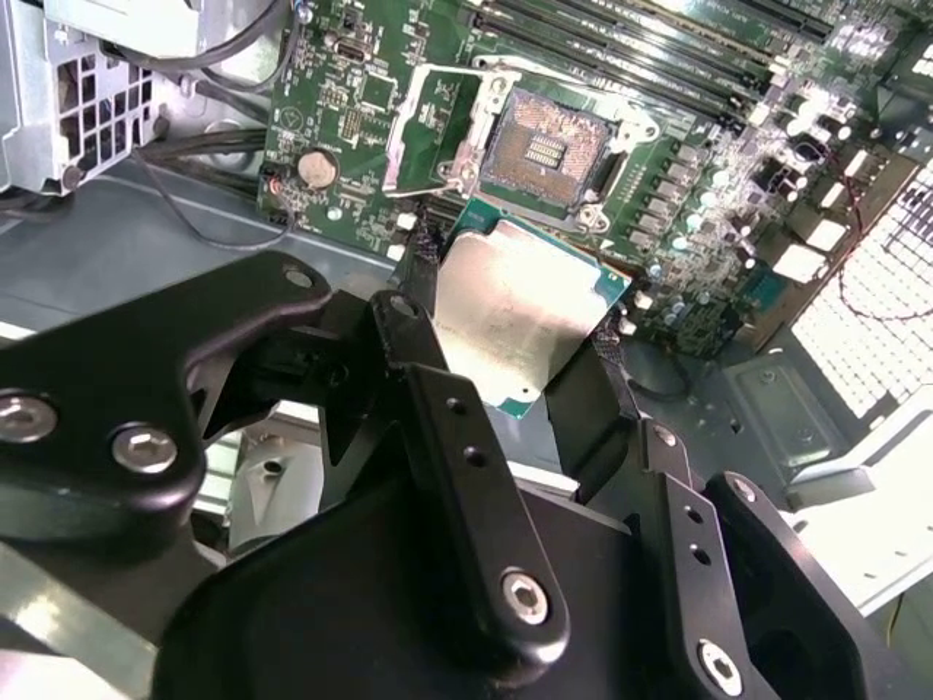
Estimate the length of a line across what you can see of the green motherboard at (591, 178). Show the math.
True size ≈ 31.8 cm
Edges: (263, 178), (875, 178)
Apparent size = 875 - 263 = 612 px
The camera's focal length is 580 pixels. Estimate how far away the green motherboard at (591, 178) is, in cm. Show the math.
Depth = focal length × true size / apparent size = 580 × 31.8 / 612 = 30.1 cm
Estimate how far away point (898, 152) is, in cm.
27.8
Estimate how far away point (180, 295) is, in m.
0.087
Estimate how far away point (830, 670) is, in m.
0.084
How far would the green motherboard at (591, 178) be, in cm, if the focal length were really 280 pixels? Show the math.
Depth = focal length × true size / apparent size = 280 × 31.8 / 612 = 14.5 cm
